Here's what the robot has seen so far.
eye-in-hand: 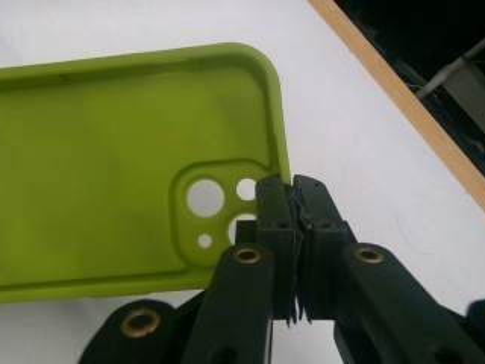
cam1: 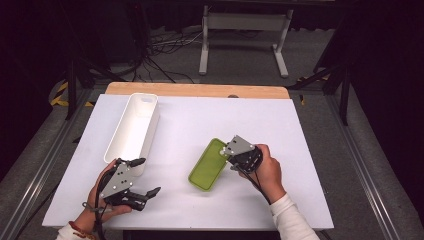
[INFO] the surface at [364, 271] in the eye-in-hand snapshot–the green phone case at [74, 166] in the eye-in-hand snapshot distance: 8.2 centimeters
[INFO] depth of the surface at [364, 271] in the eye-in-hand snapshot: 6.1 centimeters
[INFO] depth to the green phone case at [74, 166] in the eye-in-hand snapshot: 9.7 centimeters
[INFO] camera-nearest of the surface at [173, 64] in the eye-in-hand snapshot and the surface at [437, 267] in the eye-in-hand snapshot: the surface at [173, 64] in the eye-in-hand snapshot
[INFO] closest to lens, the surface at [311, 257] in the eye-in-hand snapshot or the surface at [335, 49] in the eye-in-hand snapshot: the surface at [311, 257] in the eye-in-hand snapshot
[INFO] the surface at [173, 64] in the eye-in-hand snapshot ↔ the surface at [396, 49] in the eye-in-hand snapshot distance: 212.2 centimeters
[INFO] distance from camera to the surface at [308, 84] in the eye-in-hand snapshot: 30.5 centimeters
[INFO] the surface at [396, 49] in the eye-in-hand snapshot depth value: 185.9 centimeters
